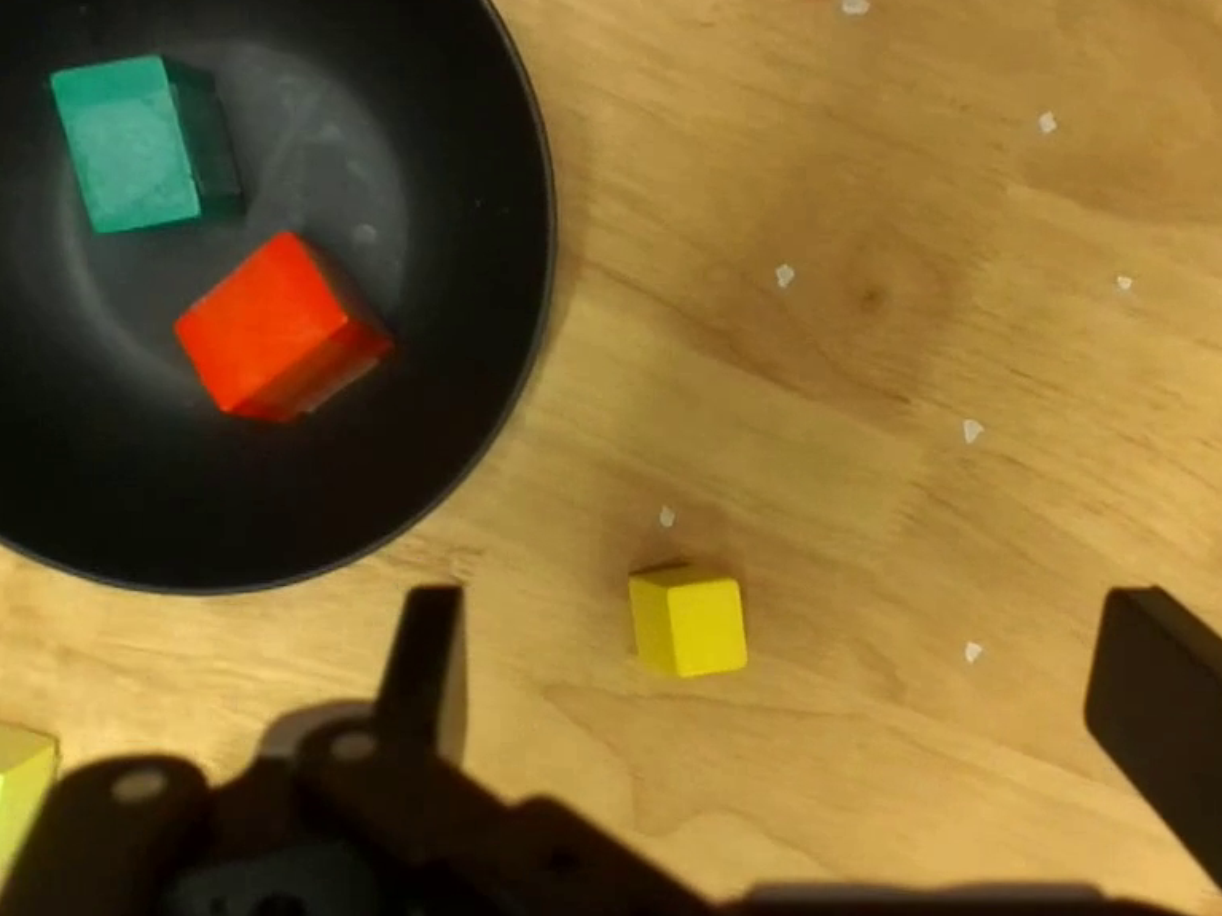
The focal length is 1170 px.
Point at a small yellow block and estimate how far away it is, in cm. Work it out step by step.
Location: (692, 620)
Opposite edges: (680, 562), (696, 676)
Apparent size = sqrt((696 - 680)**2 + (676 - 562)**2) = 115 px
Actual size ~ 3.3 cm
Distance = focal length * actual size / apparent size = 1170 * 3.3 / 115 = 33.6 cm
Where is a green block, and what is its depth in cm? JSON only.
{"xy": [133, 144], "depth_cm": 27.2}
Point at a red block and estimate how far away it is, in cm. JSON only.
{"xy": [273, 333], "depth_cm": 28.7}
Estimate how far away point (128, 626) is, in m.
0.35
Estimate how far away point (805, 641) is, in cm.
35.9
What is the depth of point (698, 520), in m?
0.35
